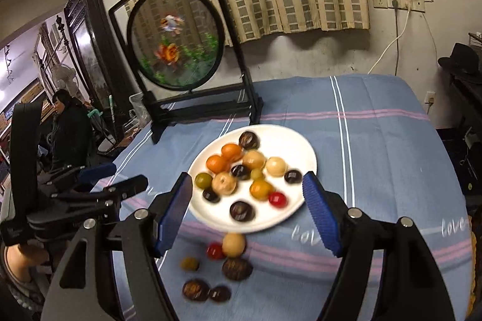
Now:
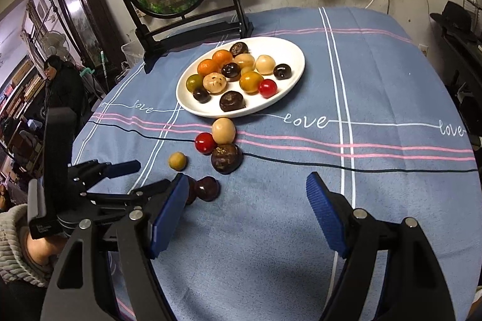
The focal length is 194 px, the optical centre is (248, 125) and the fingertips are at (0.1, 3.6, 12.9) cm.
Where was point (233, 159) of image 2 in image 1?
[242, 273]
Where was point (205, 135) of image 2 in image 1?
[216, 246]
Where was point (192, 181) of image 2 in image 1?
[204, 286]
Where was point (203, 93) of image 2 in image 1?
[213, 194]
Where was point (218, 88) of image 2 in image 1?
[228, 191]
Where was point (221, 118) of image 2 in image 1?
[232, 234]
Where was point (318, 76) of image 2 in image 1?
[329, 182]
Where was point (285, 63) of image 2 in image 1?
[296, 169]
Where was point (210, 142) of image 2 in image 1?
[221, 253]
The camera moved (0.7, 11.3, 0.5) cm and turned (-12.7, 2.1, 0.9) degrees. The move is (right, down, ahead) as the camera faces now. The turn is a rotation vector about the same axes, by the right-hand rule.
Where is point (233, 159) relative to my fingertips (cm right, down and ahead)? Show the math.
In image 1: (242, 273)
Lens distortion: too large to triangulate
Estimated depth ≈ 24.8 cm
Right of the camera ≈ -2.0 cm
Down from the camera ≈ 4.5 cm
Offset = (right, down, depth) − fingertips = (-2.0, 4.5, 24.8) − (0.1, 3.6, 12.9) = (-2.1, 0.9, 11.9) cm
Between the fingers? no
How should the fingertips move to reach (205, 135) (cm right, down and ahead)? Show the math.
In image 1: (216, 246)
Lens distortion: too large to triangulate
Estimated depth ≈ 28.1 cm
Right of the camera ≈ -6.4 cm
Down from the camera ≈ 1.4 cm
Offset = (right, down, depth) − fingertips = (-6.4, 1.4, 28.1) − (0.1, 3.6, 12.9) = (-6.5, -2.2, 15.2) cm
Between the fingers? no
